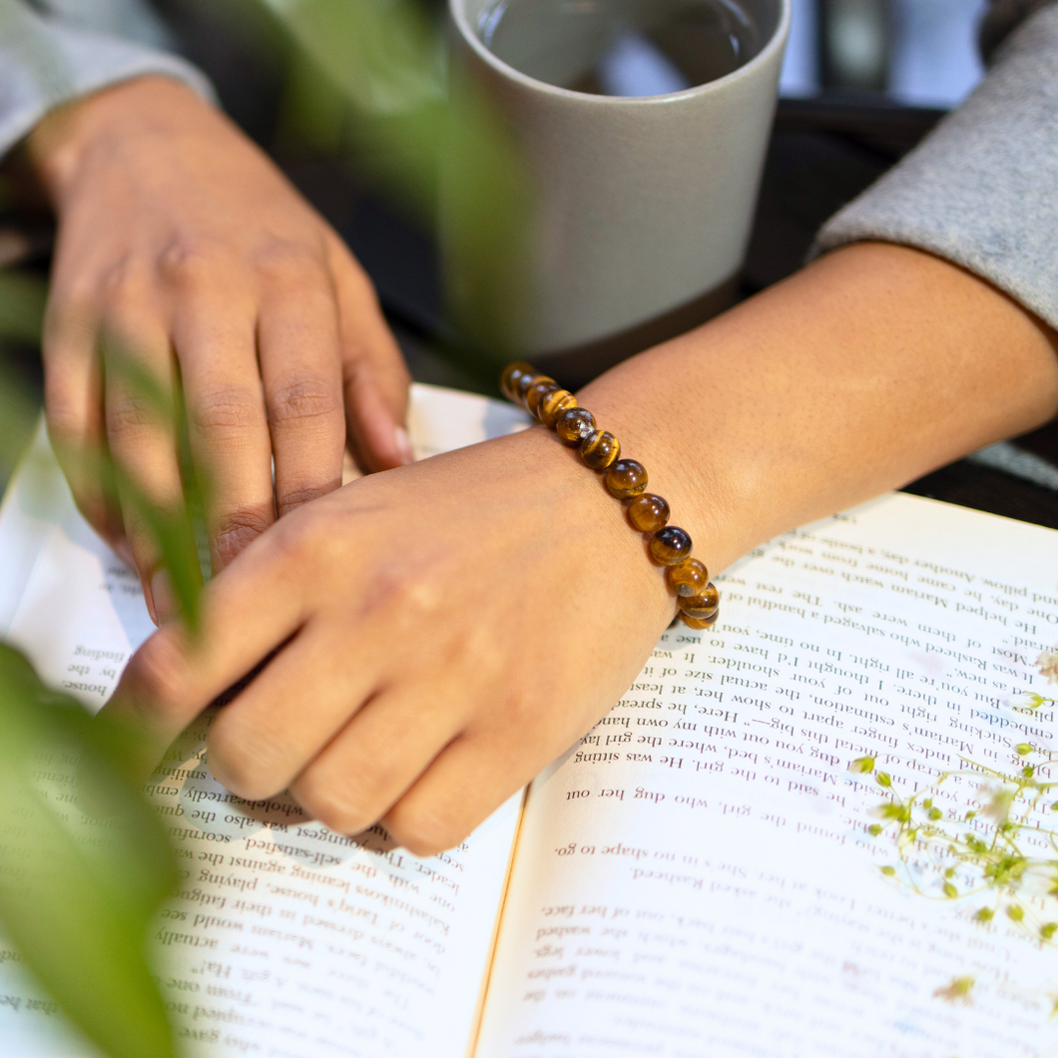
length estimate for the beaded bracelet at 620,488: 2.5 in.
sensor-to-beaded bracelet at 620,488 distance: 9.9 in.
